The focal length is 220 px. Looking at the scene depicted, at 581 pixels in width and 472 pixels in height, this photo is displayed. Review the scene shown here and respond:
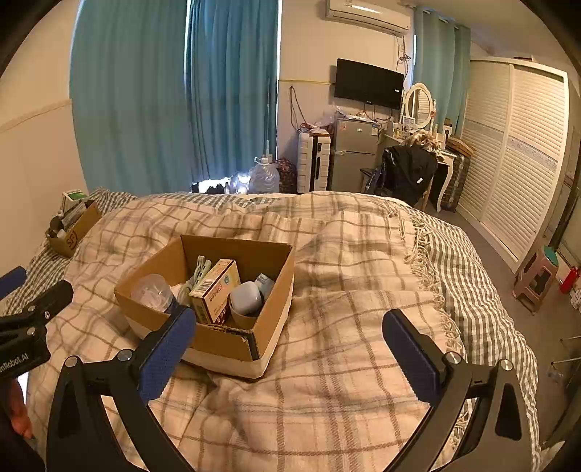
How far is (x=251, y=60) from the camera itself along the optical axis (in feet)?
5.474

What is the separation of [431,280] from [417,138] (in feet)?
4.368

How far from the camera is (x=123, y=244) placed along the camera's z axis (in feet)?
1.292

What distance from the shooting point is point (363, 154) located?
189.8cm

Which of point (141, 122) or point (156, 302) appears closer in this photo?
point (156, 302)

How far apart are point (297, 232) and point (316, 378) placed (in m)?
0.309

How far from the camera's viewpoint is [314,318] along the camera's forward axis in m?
0.313

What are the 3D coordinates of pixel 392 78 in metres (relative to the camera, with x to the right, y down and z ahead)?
(1.057, -1.701, 1.665)

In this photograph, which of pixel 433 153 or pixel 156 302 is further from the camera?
pixel 433 153

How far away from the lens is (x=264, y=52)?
1.631 meters

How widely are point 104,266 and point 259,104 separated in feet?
7.212

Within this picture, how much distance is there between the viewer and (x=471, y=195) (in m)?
1.897

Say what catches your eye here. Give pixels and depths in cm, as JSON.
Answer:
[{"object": "bed", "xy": [345, 363], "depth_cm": 21.3}, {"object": "carton", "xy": [214, 291], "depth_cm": 31.0}]

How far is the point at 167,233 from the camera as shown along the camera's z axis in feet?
1.462

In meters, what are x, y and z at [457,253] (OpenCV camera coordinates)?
(0.406, 0.023, 0.434)

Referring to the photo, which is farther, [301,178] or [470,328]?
[301,178]

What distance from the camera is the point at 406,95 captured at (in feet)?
5.705

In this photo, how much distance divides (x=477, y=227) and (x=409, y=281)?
2.431 m
